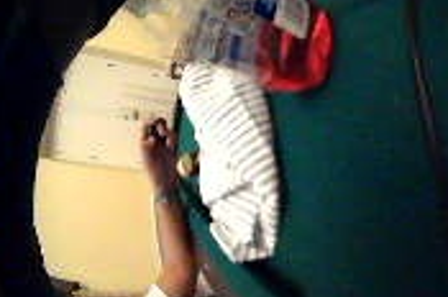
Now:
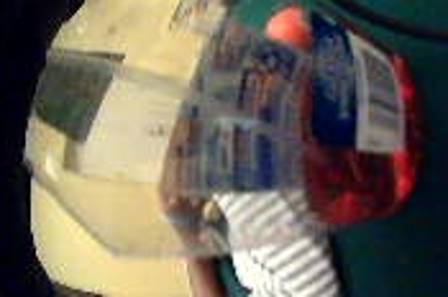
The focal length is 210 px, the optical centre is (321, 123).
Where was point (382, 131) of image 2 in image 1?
[292, 24]
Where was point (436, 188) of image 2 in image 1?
[337, 76]
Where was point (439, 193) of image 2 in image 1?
[339, 79]
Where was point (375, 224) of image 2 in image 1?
[302, 113]
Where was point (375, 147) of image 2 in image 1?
[284, 26]
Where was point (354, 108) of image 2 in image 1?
[275, 8]
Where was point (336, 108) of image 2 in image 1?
[266, 5]
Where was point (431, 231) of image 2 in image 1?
[335, 105]
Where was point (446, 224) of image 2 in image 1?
[344, 97]
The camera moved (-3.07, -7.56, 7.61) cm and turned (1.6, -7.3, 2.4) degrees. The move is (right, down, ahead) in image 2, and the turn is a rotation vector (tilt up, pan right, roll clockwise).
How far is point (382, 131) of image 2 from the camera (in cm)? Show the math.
Same point in image 1: (292, 24)
Lens distortion: too large to triangulate
Depth by eye ≈ 7.7 cm
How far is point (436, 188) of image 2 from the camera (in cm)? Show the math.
Same point in image 1: (337, 76)
Lens distortion: too large to triangulate
Depth by eye ≈ 10.7 cm
